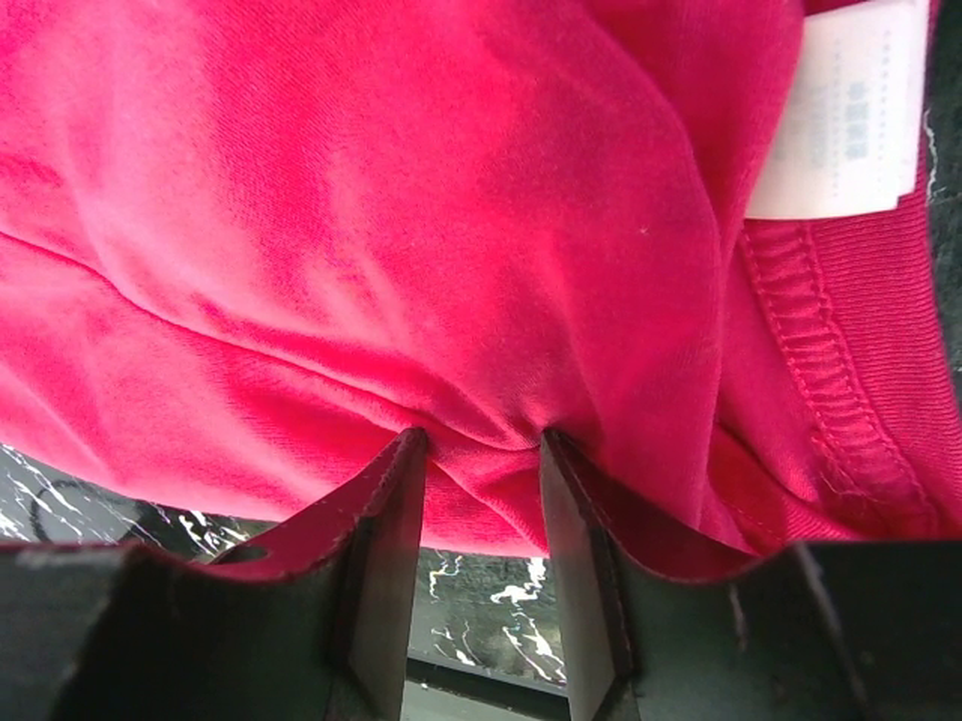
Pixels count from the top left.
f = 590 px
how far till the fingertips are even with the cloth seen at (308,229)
Roughly 0.6 inches
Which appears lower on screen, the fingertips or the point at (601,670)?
The point at (601,670)
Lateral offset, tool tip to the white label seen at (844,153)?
Right 2.1 inches
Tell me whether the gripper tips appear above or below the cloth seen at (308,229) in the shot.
Below
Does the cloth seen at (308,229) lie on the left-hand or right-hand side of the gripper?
Left
